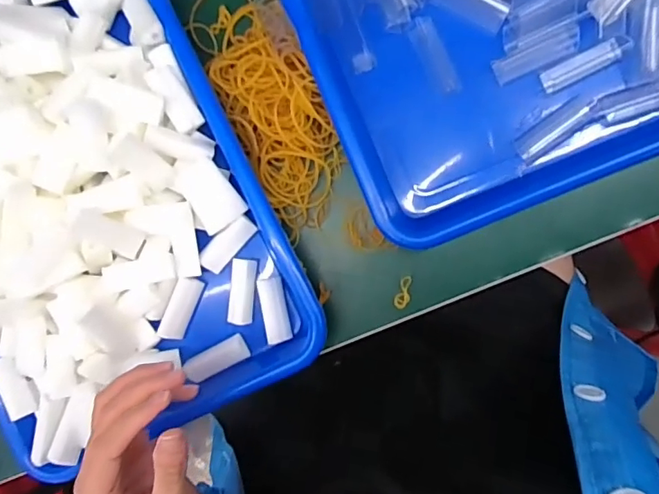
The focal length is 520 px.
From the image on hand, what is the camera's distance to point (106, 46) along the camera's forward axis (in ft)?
1.225

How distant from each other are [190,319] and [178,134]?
133 millimetres

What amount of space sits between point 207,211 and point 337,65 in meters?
0.134

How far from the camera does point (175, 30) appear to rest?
14.10 inches

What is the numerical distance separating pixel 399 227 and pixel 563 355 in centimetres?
17.6

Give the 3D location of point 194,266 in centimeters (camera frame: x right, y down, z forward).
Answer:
(-9.6, 1.4, 37.0)

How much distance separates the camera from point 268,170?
37.6cm

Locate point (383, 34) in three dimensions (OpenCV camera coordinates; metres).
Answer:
(0.037, -0.146, 0.356)

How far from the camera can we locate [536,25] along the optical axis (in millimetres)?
342

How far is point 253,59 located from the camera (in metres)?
0.357

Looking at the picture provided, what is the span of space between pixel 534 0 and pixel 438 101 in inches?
3.36

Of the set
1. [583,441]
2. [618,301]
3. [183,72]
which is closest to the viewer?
[583,441]

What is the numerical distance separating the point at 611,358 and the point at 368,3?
345 mm

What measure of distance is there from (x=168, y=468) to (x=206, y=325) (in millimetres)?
121

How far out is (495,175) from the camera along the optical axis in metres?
0.364

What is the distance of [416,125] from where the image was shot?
368 mm

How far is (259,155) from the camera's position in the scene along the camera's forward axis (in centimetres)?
36.9

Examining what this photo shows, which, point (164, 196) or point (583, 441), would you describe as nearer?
point (583, 441)

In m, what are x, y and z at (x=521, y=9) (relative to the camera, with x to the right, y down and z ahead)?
(0.126, -0.156, 0.342)

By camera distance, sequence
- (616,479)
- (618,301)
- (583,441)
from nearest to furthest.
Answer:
(616,479) < (583,441) < (618,301)

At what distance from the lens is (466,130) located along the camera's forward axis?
368 mm

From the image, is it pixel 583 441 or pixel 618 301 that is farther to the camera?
pixel 618 301

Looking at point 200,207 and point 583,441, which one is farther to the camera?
point 200,207
